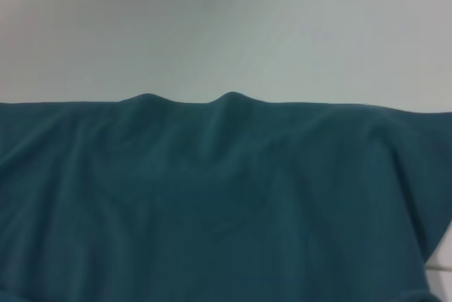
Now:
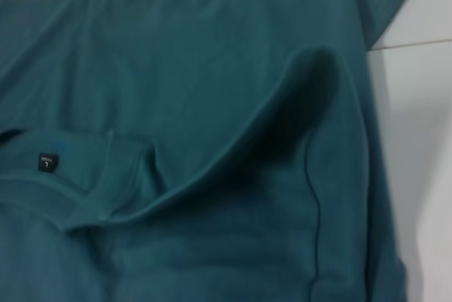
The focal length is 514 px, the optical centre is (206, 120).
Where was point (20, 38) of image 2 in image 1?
out of view
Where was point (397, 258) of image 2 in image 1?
out of view
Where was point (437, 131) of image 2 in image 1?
out of view
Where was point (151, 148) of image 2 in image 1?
out of view
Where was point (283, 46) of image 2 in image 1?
[319, 239]
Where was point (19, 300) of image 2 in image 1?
out of view
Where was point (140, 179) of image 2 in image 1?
out of view
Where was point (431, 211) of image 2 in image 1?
out of view
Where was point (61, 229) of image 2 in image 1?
out of view
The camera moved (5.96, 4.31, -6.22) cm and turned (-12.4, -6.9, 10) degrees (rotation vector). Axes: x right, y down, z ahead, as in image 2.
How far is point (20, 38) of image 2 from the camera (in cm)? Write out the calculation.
Same point in image 1: out of view, so can't triangulate
Estimated depth ≈ 59.3 cm
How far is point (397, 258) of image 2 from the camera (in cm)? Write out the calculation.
Same point in image 1: out of view, so can't triangulate
Estimated depth ≈ 25.2 cm
